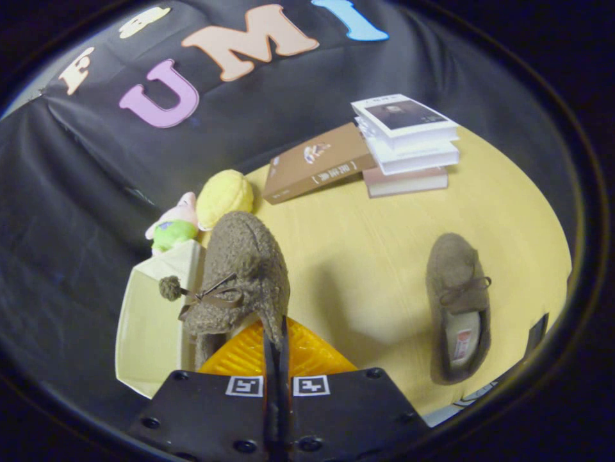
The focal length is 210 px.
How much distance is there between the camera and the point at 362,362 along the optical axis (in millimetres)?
229

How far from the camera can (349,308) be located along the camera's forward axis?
0.949 ft

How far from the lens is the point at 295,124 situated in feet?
2.192

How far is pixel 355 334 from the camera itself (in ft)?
0.855

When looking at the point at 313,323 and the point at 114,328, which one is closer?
the point at 313,323

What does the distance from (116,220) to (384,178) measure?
98.7 cm

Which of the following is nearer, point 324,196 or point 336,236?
point 336,236

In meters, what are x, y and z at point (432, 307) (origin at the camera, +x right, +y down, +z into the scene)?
(0.180, 0.117, 0.238)

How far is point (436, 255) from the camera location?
257 millimetres

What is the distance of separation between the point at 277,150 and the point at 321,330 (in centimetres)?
71.5

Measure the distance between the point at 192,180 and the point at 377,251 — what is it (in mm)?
814

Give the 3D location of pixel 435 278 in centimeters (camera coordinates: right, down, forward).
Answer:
(17.4, 6.8, 23.7)

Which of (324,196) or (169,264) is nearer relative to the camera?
(169,264)

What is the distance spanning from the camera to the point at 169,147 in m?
0.641

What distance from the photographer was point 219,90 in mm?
508

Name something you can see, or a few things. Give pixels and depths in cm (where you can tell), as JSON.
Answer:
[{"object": "small pink-and-green plush toy", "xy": [173, 225], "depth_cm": 49.5}, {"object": "open cream storage box", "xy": [148, 326], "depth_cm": 26.8}, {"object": "brown book", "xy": [315, 164], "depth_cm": 43.6}, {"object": "yellow plush", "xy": [224, 192], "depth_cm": 45.7}, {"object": "yellow table", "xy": [369, 256], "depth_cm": 32.9}, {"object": "brown fuzzy shoe", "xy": [242, 269]}]

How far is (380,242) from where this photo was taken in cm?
33.6

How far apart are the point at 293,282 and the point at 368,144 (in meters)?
0.345
